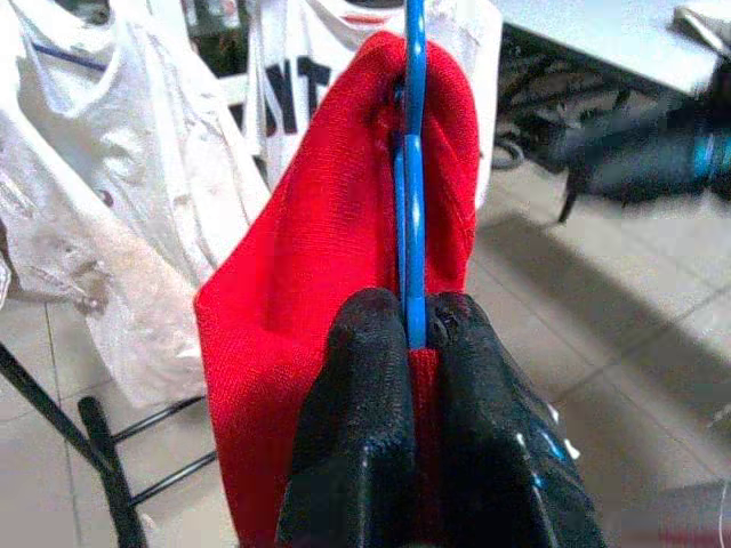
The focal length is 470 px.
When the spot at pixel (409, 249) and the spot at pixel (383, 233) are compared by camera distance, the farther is the spot at pixel (383, 233).
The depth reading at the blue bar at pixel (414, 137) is 9.7 centimetres.
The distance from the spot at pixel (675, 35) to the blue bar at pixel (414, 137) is 84.2 centimetres.
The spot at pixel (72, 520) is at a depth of 82.1 centimetres.
